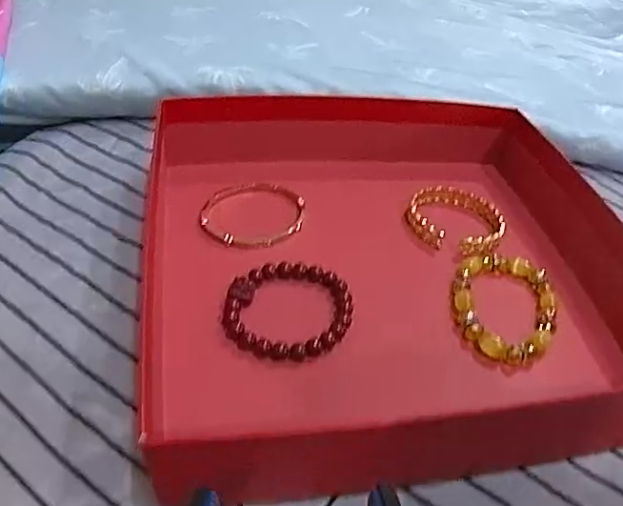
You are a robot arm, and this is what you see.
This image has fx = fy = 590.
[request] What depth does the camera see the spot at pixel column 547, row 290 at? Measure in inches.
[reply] 12 inches
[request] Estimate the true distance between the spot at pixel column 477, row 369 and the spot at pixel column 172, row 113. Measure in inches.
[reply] 9 inches
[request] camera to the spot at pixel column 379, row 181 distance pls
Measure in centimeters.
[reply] 37 centimeters
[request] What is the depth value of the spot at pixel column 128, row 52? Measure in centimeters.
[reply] 42 centimeters
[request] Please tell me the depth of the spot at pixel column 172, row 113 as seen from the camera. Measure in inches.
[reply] 14 inches
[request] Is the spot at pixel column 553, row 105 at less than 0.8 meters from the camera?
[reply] yes
